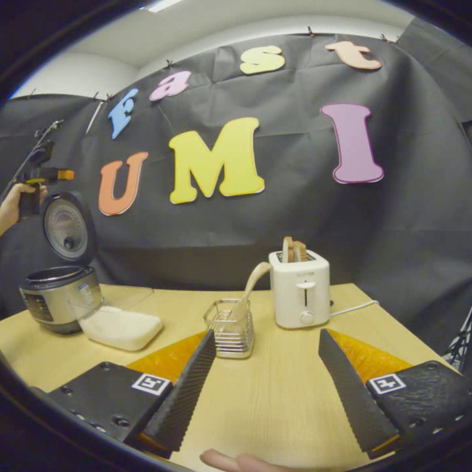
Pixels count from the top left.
Q: I'm curious how wide the white toaster is.
A: ~0.120 meters
Q: Guess how far the white toaster is from the lens.
A: ~0.414 meters
